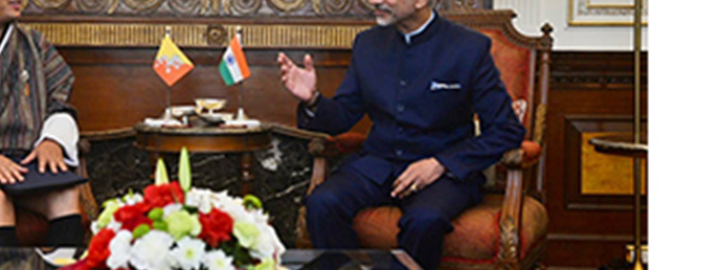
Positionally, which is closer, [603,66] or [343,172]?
[343,172]

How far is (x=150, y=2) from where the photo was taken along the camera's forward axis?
4.41 meters

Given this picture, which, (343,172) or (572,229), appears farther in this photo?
(572,229)

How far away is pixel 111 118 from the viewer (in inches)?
176

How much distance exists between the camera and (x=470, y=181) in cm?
344

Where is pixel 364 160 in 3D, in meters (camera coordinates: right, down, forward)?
(0.01, 0.08, 3.53)

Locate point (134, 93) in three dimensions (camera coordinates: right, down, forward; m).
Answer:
(-0.88, -0.16, 4.47)

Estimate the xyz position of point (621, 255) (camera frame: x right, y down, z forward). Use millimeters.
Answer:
(1074, 499, 5039)

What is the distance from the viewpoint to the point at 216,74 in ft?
14.7

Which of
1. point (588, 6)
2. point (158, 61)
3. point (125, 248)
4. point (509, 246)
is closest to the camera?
point (125, 248)

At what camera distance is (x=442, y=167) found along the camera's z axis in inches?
132

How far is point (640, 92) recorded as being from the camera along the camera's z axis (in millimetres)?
4850

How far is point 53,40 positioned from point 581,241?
2335mm

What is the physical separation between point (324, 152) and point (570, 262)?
1.78 m

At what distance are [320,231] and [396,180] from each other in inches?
10.7

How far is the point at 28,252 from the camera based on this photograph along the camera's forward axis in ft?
9.00

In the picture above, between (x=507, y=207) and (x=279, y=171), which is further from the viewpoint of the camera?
(x=279, y=171)

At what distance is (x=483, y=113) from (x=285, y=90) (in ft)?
4.03

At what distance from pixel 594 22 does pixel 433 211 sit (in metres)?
1.98

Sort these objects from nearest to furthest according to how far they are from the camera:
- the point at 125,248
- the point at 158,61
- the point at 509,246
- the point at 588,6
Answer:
the point at 125,248, the point at 509,246, the point at 158,61, the point at 588,6

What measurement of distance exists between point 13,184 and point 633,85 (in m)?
2.70

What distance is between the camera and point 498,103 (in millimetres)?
3479

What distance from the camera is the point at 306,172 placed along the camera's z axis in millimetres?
4437
